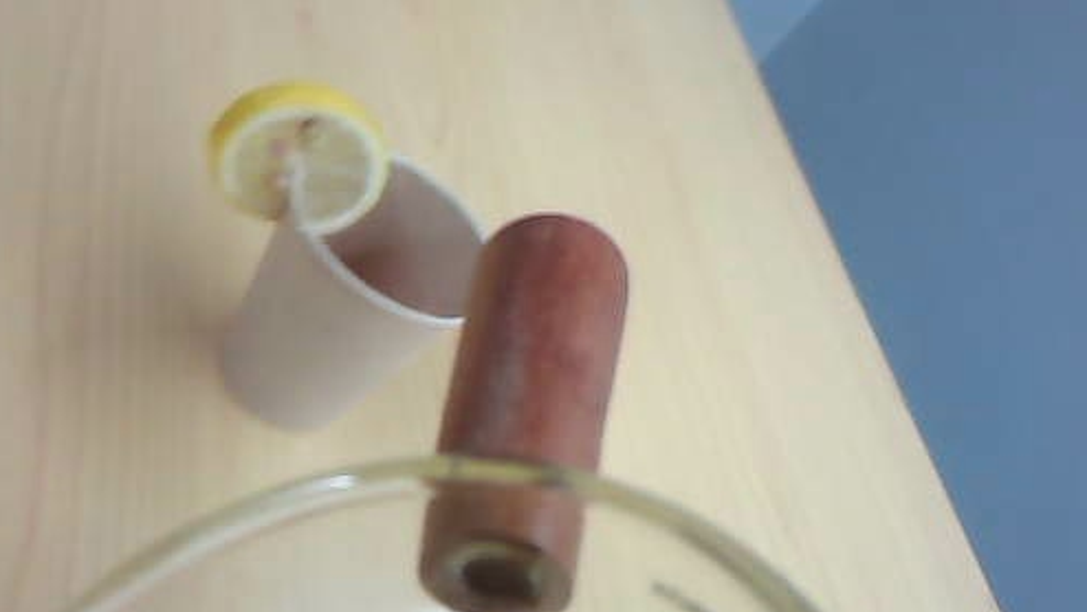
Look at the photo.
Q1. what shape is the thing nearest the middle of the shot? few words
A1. a cylinder with a rounded end

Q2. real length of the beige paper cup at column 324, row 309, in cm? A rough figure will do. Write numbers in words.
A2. eleven centimetres

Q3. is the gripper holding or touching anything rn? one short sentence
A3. No gripper fingers are clearly visible, so I can't tell that anything is being held or touched.

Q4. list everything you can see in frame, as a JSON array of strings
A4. ["pale cup", "lemon slice", "reddish-brown cylinder", "clear curved rim", "light wood tabletop", "blue surface beyond the table edge"]

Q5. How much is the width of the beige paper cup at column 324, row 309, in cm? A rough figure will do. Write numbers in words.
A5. six centimetres

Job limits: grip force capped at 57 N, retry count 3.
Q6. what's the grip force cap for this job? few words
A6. 57 N

